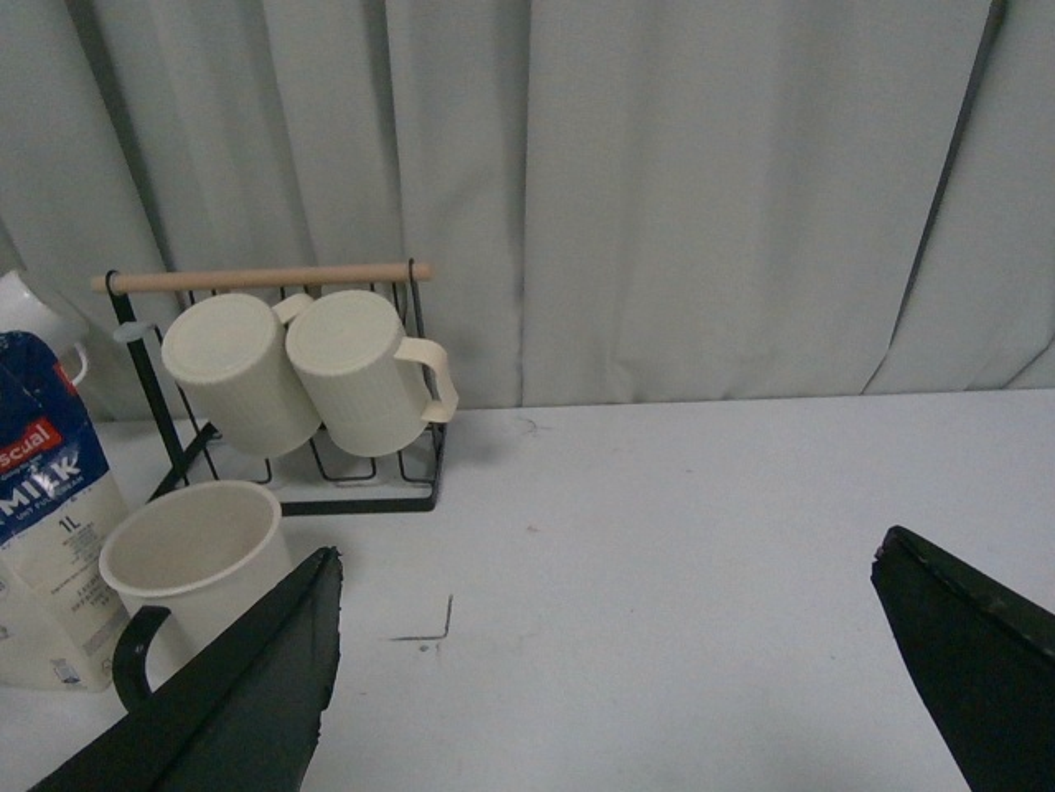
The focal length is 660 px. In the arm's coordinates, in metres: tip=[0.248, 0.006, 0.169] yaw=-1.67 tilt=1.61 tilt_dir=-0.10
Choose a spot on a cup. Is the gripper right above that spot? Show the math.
Cup: at (190, 563)
Where the gripper would land: below the picture
Gap right in the picture ≈ -0.230 m
Gap up in the picture ≈ 0.237 m
Picture right, in the arm's axes = (cos(yaw), sin(yaw)) = (cos(-1.67), sin(-1.67)) = (-0.099, -0.995)
Picture up, in the arm's axes = (-sin(yaw), cos(yaw)) = (0.995, -0.099)
Move = gap right × picture right + gap up × picture up = -0.230 × (-0.099, -0.995) + 0.237 × (0.995, -0.099) = (0.259, 0.205) m
Target = tip + move = (0.248, 0.006) + (0.259, 0.205) = (0.507, 0.211) m
Distance to move = √(0.259² + 0.205²) = 0.330 m
Lined up (within 0.02 m)? 0.330 ≥ 0.02, so no
